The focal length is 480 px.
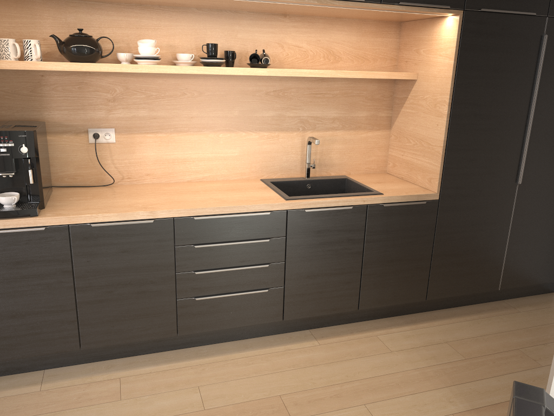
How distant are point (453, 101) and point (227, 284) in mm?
1682

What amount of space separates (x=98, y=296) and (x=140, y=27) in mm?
1500

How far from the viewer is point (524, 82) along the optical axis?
293 cm

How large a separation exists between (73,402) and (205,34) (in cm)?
209

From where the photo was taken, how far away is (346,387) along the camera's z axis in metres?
2.46

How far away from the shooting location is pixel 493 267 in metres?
3.28

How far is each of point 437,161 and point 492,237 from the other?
2.35 ft

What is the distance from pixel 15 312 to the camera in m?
2.35

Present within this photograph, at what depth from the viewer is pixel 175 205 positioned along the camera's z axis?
8.33 ft

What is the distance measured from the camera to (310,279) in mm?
2835

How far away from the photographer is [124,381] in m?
2.46

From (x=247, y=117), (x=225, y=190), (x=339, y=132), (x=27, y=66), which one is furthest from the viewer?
(x=339, y=132)

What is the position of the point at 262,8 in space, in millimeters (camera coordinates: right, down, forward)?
(-83, -1113, 2679)

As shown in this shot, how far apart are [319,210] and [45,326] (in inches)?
61.0

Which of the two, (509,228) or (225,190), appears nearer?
(225,190)

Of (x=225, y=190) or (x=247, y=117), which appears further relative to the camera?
(x=247, y=117)

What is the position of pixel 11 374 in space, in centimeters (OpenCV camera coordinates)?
(-137, 86, 248)

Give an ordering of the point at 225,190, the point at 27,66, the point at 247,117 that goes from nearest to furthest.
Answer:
1. the point at 27,66
2. the point at 225,190
3. the point at 247,117

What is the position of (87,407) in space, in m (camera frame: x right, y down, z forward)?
(-0.89, 0.94, 2.26)

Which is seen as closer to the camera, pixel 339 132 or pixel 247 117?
pixel 247 117

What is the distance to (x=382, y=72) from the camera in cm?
298

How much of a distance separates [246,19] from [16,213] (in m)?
1.68

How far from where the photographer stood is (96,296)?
8.05 ft
